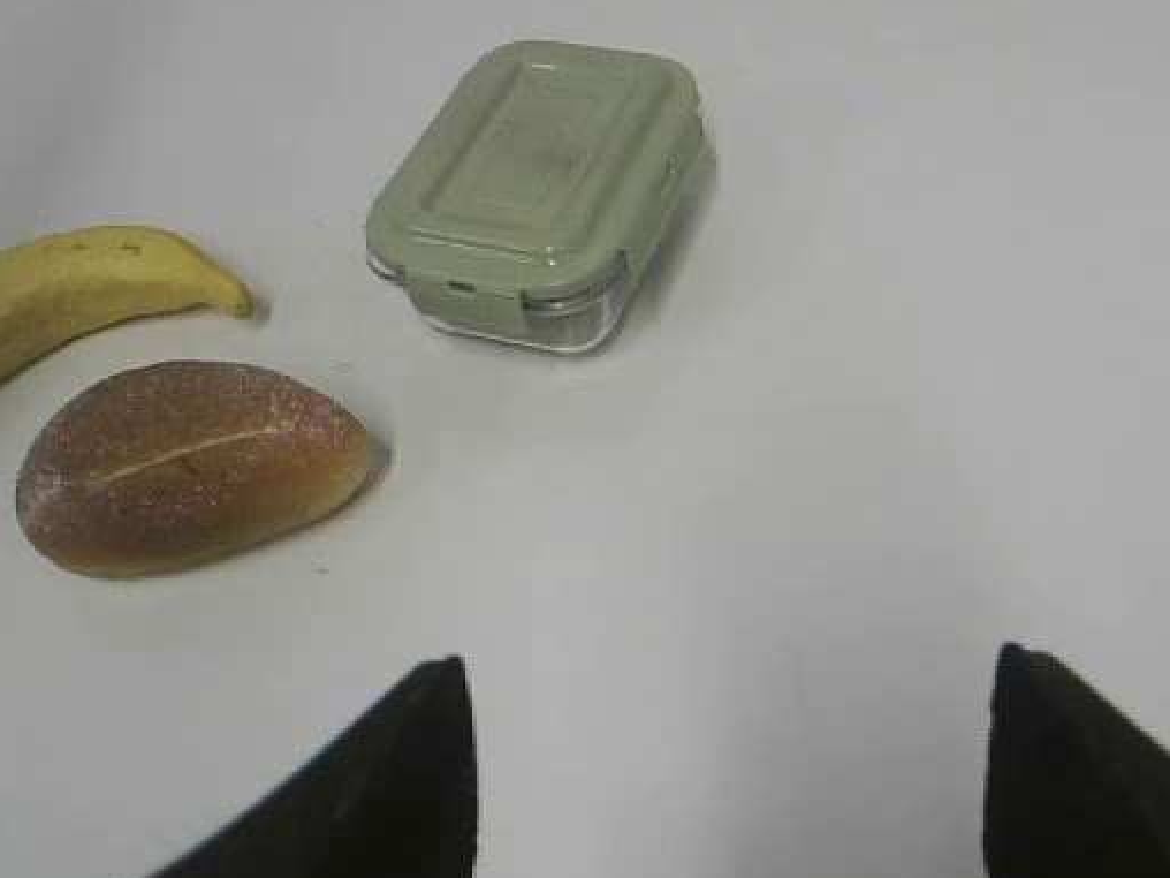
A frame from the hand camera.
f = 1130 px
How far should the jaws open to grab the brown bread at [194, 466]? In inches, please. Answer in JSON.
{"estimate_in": 2.8}
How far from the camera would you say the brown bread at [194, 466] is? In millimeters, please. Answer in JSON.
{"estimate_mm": 370}
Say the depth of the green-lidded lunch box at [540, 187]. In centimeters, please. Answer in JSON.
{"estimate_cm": 42.5}
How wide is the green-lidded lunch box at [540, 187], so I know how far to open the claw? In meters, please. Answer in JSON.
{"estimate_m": 0.108}
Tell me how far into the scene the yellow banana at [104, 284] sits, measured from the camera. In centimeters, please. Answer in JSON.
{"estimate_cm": 45.1}
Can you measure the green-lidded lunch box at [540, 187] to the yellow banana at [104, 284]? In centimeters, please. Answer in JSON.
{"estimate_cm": 18.1}
